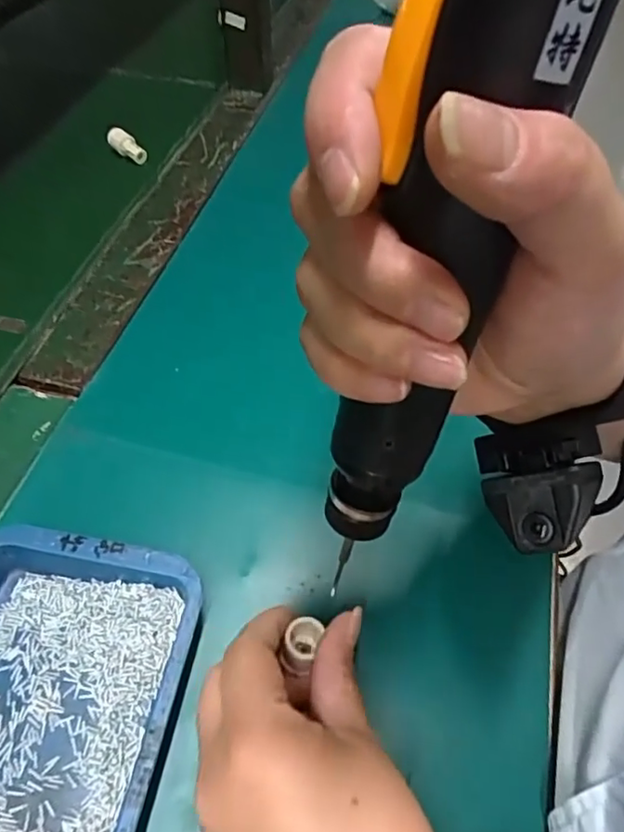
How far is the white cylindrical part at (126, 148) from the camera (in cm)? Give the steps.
Edge pixels: (108, 130), (144, 163)
True span ≈ 4.7 cm
Apparent span = √((144 − 108)² + (163 − 130)²) = 49 px
Focal length ≈ 580 px
Distance = focal length × true span / apparent span = 580 × 4.7 / 49 = 55.6 cm
